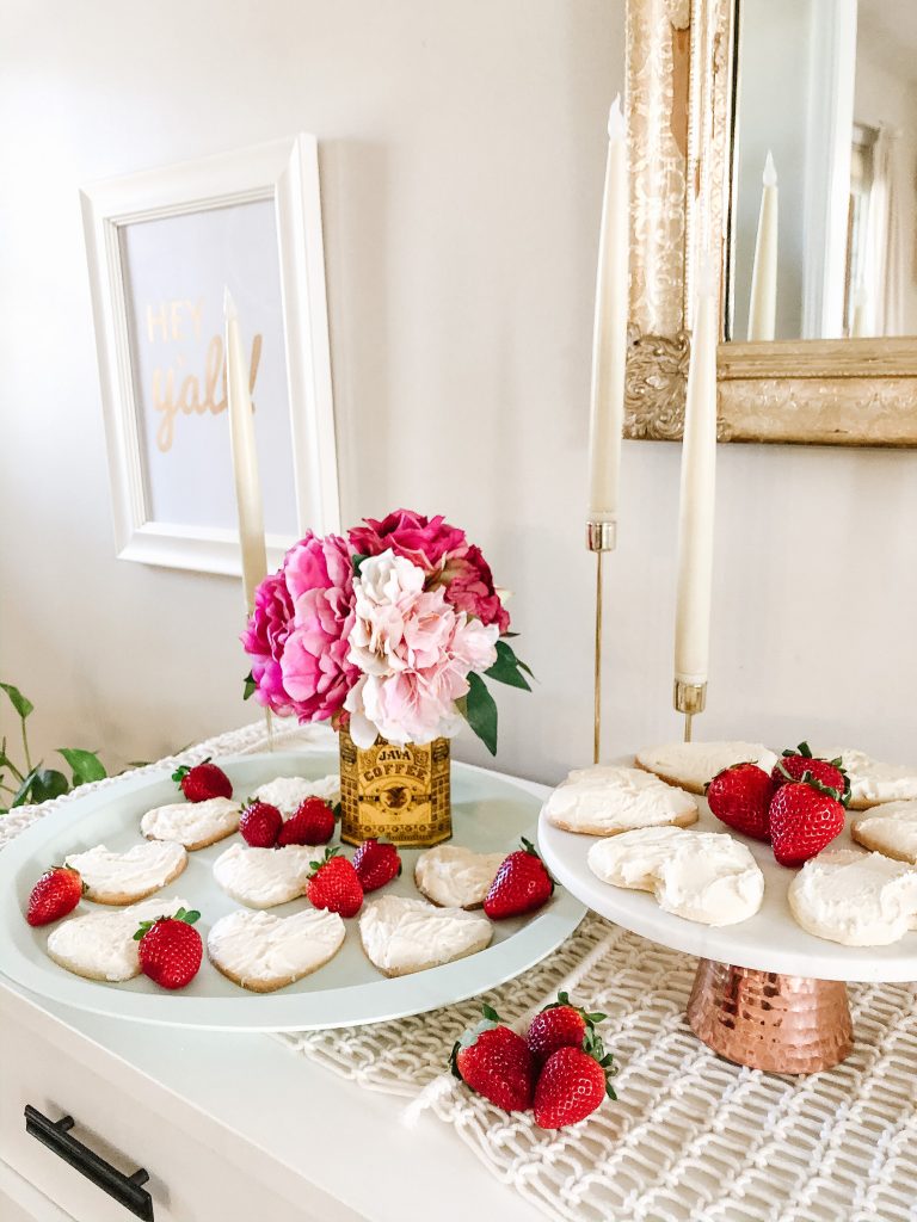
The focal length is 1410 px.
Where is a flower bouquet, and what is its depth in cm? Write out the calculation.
Position in the image: (387, 661)
Endpoints: (367, 519), (411, 843)
Size in the image = sqrt((411 - 367)**2 + (843 - 519)**2) = 327 px
Real size ~ 19.6 cm
Depth = focal length * real size / size in the image = 1410 * 19.6 / 327 = 84.5 cm
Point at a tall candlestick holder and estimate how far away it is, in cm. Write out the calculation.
Position in the image: (598, 545)
Endpoints: (596, 763), (601, 523)
Size in the image = sqrt((601 - 596)**2 + (763 - 523)**2) = 240 px
Real size ~ 14.5 cm
Depth = focal length * real size / size in the image = 1410 * 14.5 / 240 = 85.2 cm
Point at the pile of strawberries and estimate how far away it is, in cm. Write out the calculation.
Position in the image: (540, 1063)
Endpoints: (453, 1054), (616, 1072)
Size in the image = sqrt((616 - 453)**2 + (1072 - 1054)**2) = 164 px
Real size ~ 7.9 cm
Depth = focal length * real size / size in the image = 1410 * 7.9 / 164 = 67.9 cm
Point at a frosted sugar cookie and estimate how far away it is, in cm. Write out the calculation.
Position in the image: (683, 871)
Endpoints: (591, 849), (763, 893)
Size in the image = sqrt((763 - 591)**2 + (893 - 849)**2) = 178 px
Real size ~ 8.6 cm
Depth = focal length * real size / size in the image = 1410 * 8.6 / 178 = 68.1 cm
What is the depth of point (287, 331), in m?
1.141
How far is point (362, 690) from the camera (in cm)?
83.9
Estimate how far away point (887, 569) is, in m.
0.863
